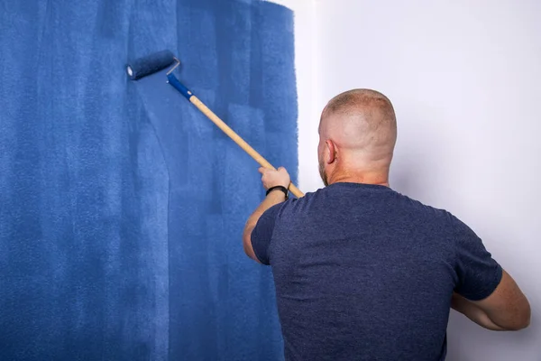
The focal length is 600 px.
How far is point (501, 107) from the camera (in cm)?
149.6
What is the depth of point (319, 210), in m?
1.23
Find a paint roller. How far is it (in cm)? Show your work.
Position in the image: (173, 81)
Edges: (141, 58), (303, 195)
Size in the image = √((303 − 141)² + (195 − 58)²) = 212 px
Actual size ≈ 61.7 cm
Distance = focal length × actual size ÷ size in the image = 600 × 61.7 ÷ 212 = 174.6 cm
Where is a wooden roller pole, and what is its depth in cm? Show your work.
Position in the image: (239, 140)
Edges: (189, 97), (302, 196)
Size in the image = √((302 − 189)² + (196 − 97)²) = 150 px
Actual size ≈ 44.6 cm
Distance = focal length × actual size ÷ size in the image = 600 × 44.6 ÷ 150 = 178.4 cm
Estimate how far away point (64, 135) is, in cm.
162.9
